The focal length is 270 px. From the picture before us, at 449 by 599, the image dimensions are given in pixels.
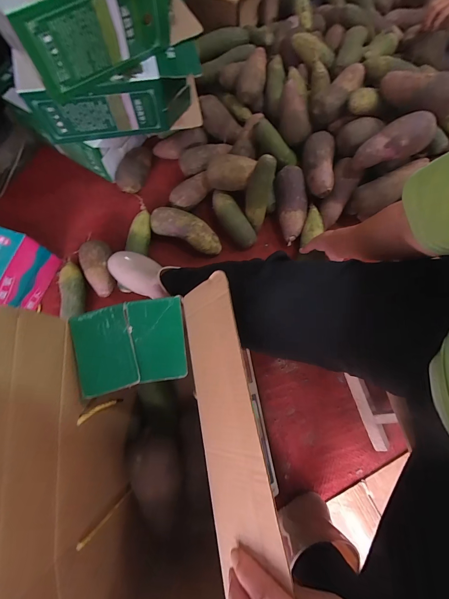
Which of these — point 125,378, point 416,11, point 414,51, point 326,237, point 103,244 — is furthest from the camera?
point 416,11

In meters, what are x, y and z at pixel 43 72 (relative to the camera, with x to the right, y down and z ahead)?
(-0.309, -0.388, 0.465)

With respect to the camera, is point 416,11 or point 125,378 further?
point 416,11

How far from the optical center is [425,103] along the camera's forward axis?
606mm

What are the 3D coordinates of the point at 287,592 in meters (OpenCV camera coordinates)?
(0.042, 0.197, 0.183)

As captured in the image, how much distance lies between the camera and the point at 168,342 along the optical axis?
0.314 m

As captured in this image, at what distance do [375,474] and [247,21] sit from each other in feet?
5.243

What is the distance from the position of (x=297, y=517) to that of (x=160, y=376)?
0.409 meters

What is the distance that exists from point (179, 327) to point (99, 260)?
0.442 metres

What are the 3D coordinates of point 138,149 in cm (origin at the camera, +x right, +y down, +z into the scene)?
(-24.2, -42.3, 76.6)

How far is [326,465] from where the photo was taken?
603 millimetres

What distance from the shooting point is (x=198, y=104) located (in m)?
0.698

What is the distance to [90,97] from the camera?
555mm

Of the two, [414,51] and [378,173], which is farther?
[414,51]

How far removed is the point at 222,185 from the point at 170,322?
50.7 cm

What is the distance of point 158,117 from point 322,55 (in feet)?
1.666

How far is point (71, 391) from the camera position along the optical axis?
0.308 m

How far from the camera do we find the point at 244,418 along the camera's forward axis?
21.8cm

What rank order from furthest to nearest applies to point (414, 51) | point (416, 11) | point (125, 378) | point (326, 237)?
point (416, 11), point (414, 51), point (326, 237), point (125, 378)

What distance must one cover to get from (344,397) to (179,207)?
0.621 metres

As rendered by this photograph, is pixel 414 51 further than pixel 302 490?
Yes

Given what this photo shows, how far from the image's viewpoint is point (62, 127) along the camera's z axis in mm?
611

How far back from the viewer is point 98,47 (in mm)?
479
